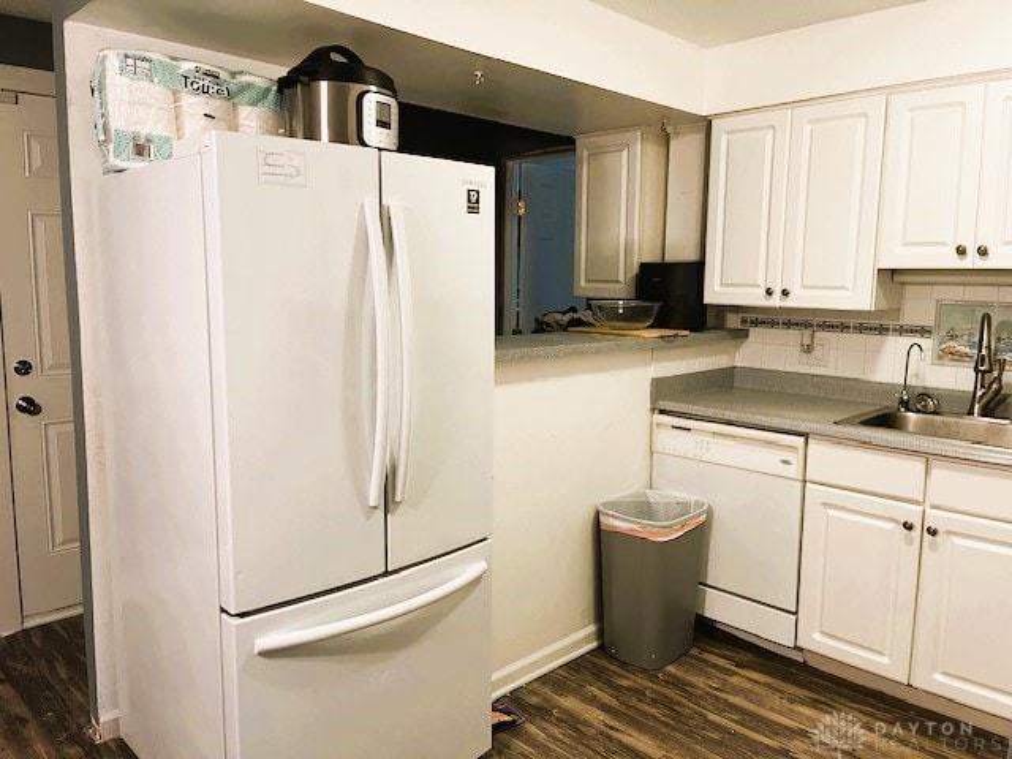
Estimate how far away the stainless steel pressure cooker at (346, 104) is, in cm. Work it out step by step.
Edges: (280, 97), (398, 98)
Real size: about 29.0 cm
Apparent size = sqrt((398 - 280)^2 + (98 - 97)^2) = 118 px
Focal length: about 780 px
Distance = focal length * real size / apparent size = 780 * 29.0 / 118 = 191.7 cm
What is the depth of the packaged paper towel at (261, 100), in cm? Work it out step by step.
Edges: (258, 75), (258, 135)
Real size: about 16.8 cm
Apparent size = 135 - 75 = 60 px
Distance = focal length * real size / apparent size = 780 * 16.8 / 60 = 218.4 cm
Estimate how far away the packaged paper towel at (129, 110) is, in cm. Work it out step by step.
Edges: (124, 49), (124, 169)
Real size: about 30.9 cm
Apparent size = 169 - 49 = 120 px
Distance = focal length * real size / apparent size = 780 * 30.9 / 120 = 200.8 cm
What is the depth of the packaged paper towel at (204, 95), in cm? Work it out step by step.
Edges: (187, 60), (187, 139)
Real size: about 21.2 cm
Apparent size = 139 - 60 = 79 px
Distance = focal length * real size / apparent size = 780 * 21.2 / 79 = 209.3 cm
